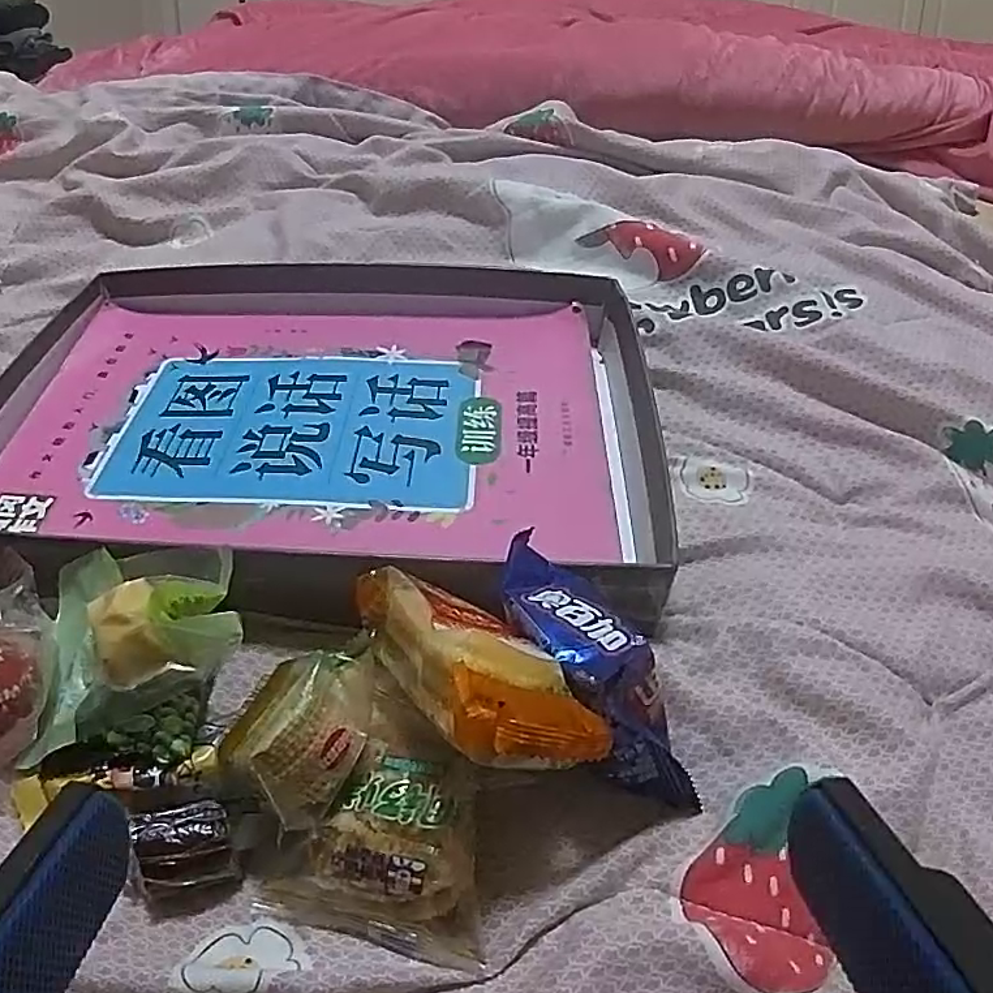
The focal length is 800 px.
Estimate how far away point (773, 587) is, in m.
0.270
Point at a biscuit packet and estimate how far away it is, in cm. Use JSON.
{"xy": [592, 675], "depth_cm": 19.1}
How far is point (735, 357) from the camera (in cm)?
38.7
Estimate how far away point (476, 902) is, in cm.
20.1
